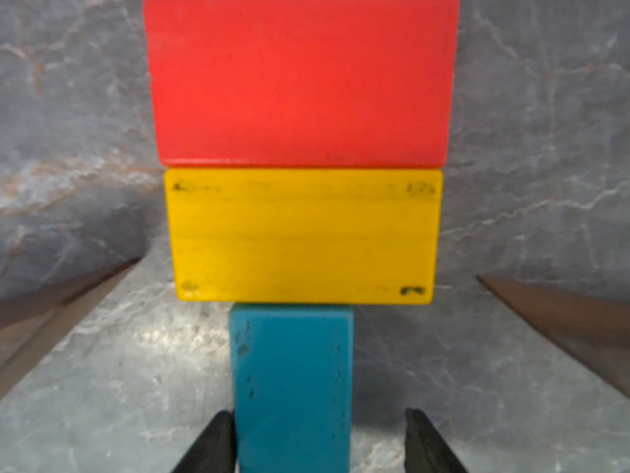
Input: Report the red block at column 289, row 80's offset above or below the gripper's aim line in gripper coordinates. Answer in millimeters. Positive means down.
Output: -85
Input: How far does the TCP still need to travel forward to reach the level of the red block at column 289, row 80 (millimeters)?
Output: 12
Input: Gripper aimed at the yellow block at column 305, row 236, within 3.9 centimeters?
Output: no
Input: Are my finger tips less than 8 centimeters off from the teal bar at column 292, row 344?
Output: yes
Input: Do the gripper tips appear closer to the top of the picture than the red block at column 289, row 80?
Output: no
